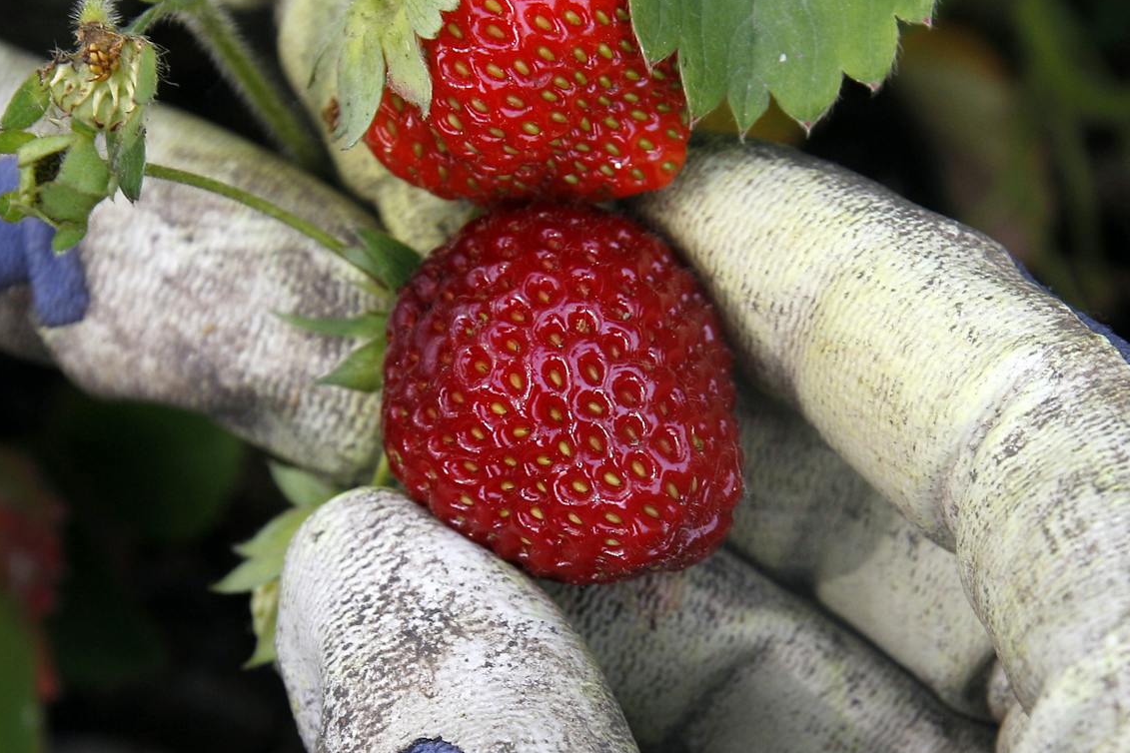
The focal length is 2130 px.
Q1. Can you estimate how wide the red strawberry at [563, 396] actually is? Round it.
A1. 3 centimetres

Q2. distance from camera to the dried flower bud? Round it.
A2. 16 centimetres

Q3. Depth estimate for the red strawberry at [563, 396], please. Round it.
A3. 18 centimetres

